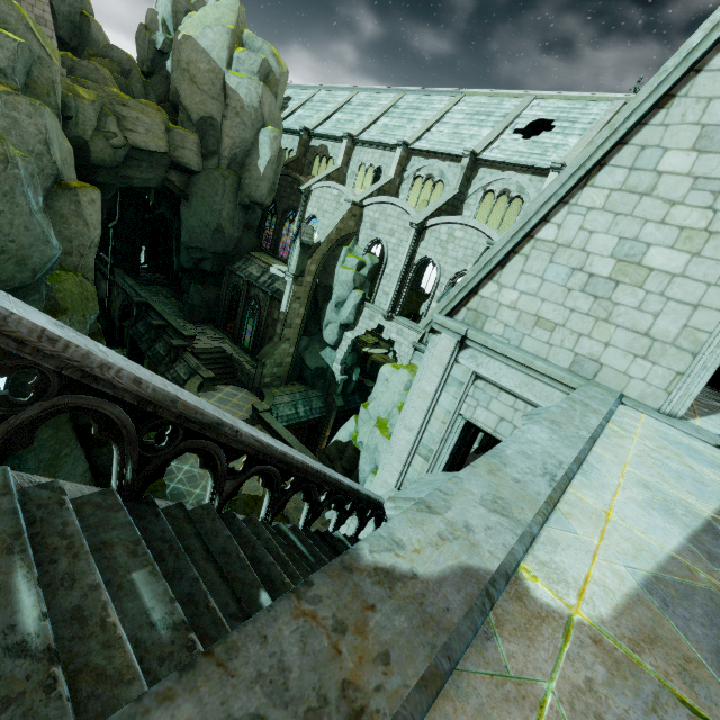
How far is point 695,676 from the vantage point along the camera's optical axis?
157cm

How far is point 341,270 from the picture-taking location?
26.4 metres

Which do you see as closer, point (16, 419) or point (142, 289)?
point (16, 419)

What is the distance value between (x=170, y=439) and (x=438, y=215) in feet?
79.6

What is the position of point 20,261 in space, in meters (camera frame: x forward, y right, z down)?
(9.02, -8.50, -2.47)

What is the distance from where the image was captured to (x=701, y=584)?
85.2 inches

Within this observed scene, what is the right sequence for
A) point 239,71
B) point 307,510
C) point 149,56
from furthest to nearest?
point 149,56, point 239,71, point 307,510

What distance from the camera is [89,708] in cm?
163

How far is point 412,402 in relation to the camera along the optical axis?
848 centimetres

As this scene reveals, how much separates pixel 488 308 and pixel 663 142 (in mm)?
3543

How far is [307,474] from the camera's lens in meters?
5.06

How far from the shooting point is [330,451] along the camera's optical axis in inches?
874

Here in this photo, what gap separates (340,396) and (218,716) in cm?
2922

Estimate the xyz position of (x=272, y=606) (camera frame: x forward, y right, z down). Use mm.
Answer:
(1221, -296, 837)

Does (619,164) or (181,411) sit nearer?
(181,411)

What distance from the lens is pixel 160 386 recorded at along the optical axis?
2.82 m

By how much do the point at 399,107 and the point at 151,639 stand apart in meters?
38.1

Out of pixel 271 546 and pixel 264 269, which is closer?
pixel 271 546

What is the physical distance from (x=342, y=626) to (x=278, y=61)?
35912mm

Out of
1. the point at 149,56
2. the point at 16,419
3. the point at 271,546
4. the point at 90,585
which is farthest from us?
the point at 149,56

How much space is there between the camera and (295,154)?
117 ft

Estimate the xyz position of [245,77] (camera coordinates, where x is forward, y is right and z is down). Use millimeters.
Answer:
(25422, -8064, -19980)

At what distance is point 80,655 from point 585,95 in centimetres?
3360
